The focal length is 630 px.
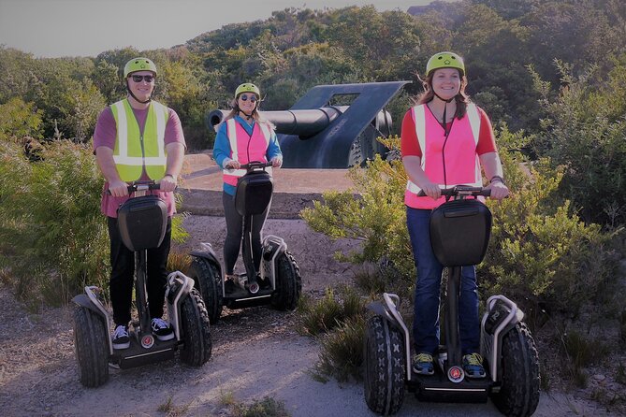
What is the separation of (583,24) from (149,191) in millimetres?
15694

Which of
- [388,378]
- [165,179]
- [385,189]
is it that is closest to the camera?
[388,378]

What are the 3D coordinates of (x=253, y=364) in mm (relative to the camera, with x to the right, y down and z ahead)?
(-387, 1007, 4094)

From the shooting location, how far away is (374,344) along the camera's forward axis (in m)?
3.20

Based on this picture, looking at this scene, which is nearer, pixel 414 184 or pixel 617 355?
pixel 414 184

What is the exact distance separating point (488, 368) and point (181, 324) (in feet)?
6.27

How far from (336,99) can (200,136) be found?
3.92 m

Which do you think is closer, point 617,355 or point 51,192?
point 617,355

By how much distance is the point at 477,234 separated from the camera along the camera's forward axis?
9.96ft

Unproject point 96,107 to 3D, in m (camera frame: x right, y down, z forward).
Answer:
(-4.40, -2.07, 12.90)

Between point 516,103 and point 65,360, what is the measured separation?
1353 centimetres

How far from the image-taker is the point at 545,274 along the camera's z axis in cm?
411

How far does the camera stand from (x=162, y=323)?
4086 mm

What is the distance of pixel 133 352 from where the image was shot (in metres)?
3.80

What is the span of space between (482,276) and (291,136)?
647 centimetres

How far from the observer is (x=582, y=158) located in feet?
18.0

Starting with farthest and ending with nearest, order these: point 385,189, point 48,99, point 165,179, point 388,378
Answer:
point 48,99
point 385,189
point 165,179
point 388,378

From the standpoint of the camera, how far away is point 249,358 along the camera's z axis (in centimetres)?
421

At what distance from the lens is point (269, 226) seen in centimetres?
664

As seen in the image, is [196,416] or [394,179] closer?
[196,416]

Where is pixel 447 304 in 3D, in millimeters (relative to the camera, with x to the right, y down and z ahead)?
(682, 485, 3203)

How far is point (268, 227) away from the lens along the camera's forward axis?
21.8 ft

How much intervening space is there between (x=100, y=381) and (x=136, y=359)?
0.80 ft
